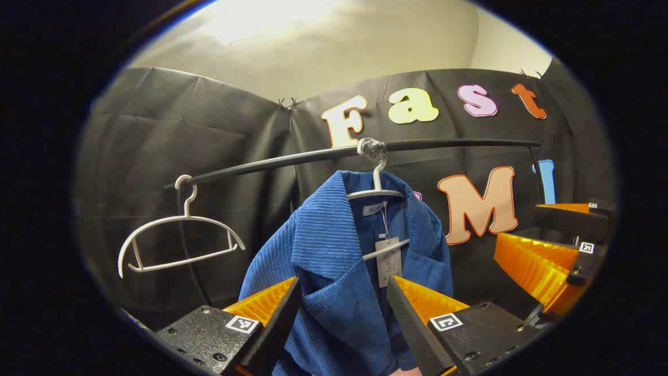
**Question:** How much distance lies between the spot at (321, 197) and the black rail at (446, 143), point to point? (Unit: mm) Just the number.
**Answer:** 245

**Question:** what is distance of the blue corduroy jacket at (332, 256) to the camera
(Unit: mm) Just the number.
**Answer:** 157

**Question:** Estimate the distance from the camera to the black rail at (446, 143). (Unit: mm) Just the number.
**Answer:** 265

